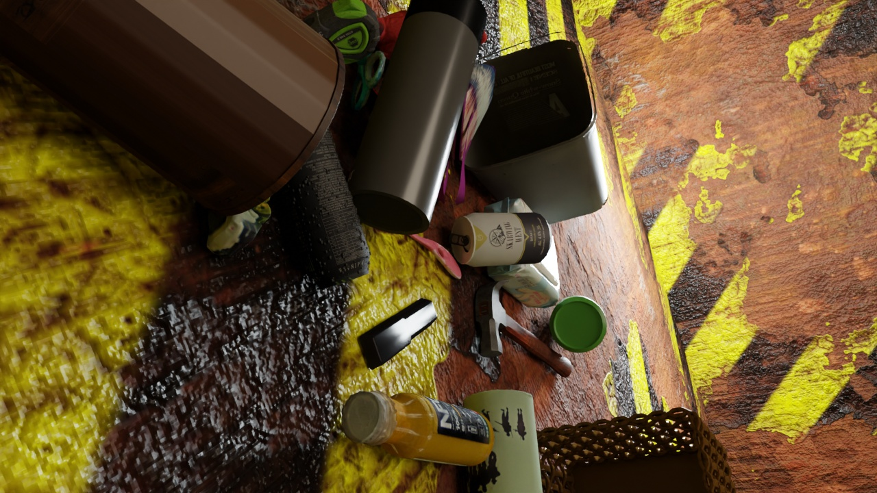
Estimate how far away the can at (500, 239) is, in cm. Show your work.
Edges: (449, 241), (551, 235)
Real span ~ 12.4 cm
Span in the image = sqrt((551 - 449)**2 + (241 - 235)**2) = 102 px
Focal length ~ 630 px
Depth = focal length * real span / span in the image = 630 * 12.4 / 102 = 76.6 cm
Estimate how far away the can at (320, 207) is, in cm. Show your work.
Edges: (320, 139), (365, 274)
Real span ~ 11.2 cm
Span in the image = sqrt((365 - 320)**2 + (274 - 139)**2) = 142 px
Depth = focal length * real span / span in the image = 630 * 11.2 / 142 = 49.7 cm
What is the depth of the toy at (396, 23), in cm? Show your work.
Edges: (377, 49), (485, 31)
Real span ~ 12.8 cm
Span in the image = sqrt((485 - 377)**2 + (49 - 31)**2) = 109 px
Depth = focal length * real span / span in the image = 630 * 12.8 / 109 = 74.0 cm
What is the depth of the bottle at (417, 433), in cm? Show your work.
Edges: (341, 412), (493, 442)
Real span ~ 13.4 cm
Span in the image = sqrt((493 - 341)**2 + (442 - 412)**2) = 155 px
Depth = focal length * real span / span in the image = 630 * 13.4 / 155 = 54.5 cm
